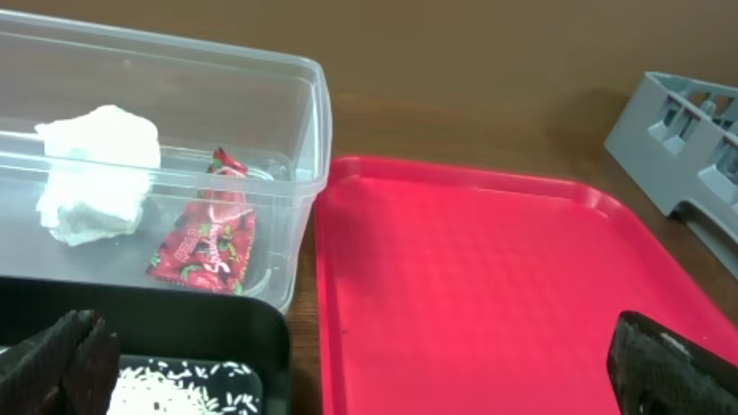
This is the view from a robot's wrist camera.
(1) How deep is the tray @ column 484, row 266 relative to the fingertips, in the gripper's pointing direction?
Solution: approx. 24.5 cm
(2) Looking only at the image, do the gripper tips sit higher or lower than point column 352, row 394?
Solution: higher
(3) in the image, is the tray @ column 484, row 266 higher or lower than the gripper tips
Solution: higher
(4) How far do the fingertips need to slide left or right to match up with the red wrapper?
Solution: left 10.1 cm
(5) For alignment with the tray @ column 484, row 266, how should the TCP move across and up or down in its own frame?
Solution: right 9.1 cm, down 17.6 cm
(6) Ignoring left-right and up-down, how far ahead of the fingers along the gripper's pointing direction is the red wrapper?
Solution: approx. 18.9 cm
